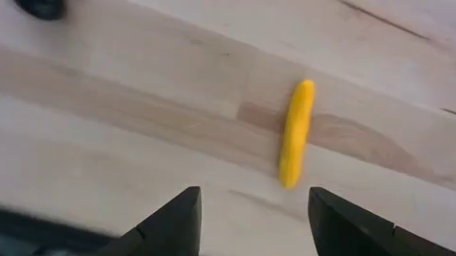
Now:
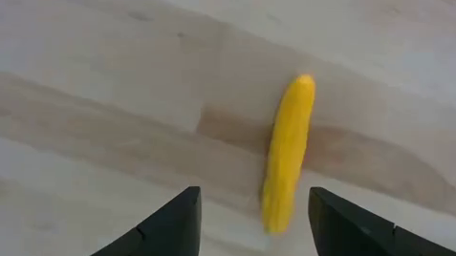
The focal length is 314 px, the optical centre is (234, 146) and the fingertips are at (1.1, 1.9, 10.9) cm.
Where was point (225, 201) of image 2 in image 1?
[253, 165]
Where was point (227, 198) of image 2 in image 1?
[255, 163]
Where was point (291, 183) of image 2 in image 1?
[298, 153]
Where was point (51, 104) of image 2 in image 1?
[137, 100]
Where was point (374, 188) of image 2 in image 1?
[352, 155]
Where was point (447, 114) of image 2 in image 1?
[400, 105]
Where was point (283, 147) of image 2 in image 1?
[293, 129]
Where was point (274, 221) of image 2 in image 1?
[288, 179]
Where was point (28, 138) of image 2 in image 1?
[120, 123]
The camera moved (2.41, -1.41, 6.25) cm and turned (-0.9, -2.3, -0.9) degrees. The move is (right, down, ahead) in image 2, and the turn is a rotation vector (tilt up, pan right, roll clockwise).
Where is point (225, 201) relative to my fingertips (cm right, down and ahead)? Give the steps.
Same point in image 1: (253, 165)
Lens distortion: small
Without the rotation = (253, 165) rotated by (0.9, 2.3, 0.9) degrees = (265, 161)
Parallax in x = 265 − 225 = 40 px
Pixels from centre = 265 − 234 = 31 px
Depth = (focal length × move right − pixels from centre × move ahead) / parallax = (314 × 2.41 − 31 × 6.25) / 40 = (756.74 − 193.75) / 40 = 562.99 / 40 = 14.1 cm
Right of the camera = (x − centre x) × depth / focal length = (225 − 234) × 14.1 / 314 = -0.4 cm
Down from the camera = (y − centre y) × depth / focal length = (201 − 146) × 14.1 / 314 = 2.5 cm
From the fingertips = (right, down, depth) − fingertips = (-0.4, 2.5, 14.1) − (1.1, 1.9, 10.9) = (-1.5, 0.6, 3.2) cm
If I closed now, would that point be between the fingertips? no
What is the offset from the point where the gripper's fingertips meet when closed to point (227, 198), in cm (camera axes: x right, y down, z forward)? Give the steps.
Same point in image 1: (255, 163)
Lens distortion: small
Without the rotation = (255, 163) rotated by (0.9, 2.3, 0.9) degrees = (267, 159)
Parallax in x = 267 − 227 = 40 px
Pixels from centre = 267 − 234 = 33 px
Depth = (focal length × move right − pixels from centre × move ahead) / parallax = (314 × 2.41 − 33 × 6.25) / 40 = (756.74 − 206.25) / 40 = 550.49 / 40 = 13.8 cm
Right of the camera = (x − centre x) × depth / focal length = (227 − 234) × 13.8 / 314 = -0.3 cm
Down from the camera = (y − centre y) × depth / focal length = (198 − 146) × 13.8 / 314 = 2.3 cm
From the fingertips = (right, down, depth) − fingertips = (-0.3, 2.3, 13.8) − (1.1, 1.9, 10.9) = (-1.4, 0.4, 2.9) cm
If I closed now, would that point be between the fingertips? no
